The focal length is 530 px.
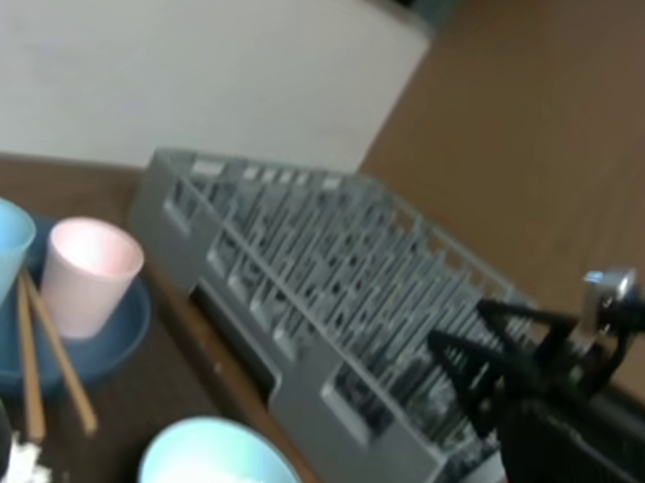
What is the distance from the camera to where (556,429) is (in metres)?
0.088

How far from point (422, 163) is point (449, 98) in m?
0.138

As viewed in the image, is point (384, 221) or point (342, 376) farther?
point (384, 221)

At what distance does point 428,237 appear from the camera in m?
0.897

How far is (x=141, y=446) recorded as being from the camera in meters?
0.386

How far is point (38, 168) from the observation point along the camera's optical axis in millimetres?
632

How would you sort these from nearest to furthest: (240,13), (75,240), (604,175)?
(75,240) < (240,13) < (604,175)

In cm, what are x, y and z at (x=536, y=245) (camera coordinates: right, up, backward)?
(37.1, -0.7, -98.8)

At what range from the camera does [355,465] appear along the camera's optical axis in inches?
17.07

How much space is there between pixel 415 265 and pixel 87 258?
503 millimetres

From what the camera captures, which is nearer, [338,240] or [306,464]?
[306,464]

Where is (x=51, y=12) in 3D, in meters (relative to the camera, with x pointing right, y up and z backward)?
(-0.304, 0.258, -0.558)

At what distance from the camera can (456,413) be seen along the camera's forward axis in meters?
0.606

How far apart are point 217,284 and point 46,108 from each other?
1.060ft

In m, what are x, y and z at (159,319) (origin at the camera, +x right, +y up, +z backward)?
(-0.165, -0.078, -0.517)

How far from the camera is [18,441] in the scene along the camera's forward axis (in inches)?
13.27

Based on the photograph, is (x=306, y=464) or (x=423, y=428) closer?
(x=306, y=464)

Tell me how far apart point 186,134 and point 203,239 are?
0.990 ft

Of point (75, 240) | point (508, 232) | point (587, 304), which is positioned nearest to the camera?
point (587, 304)

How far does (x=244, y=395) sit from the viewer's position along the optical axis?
48.9 centimetres

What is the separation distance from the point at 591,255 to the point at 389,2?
0.542m

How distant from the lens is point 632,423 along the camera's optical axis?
365mm

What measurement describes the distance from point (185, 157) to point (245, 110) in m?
0.239
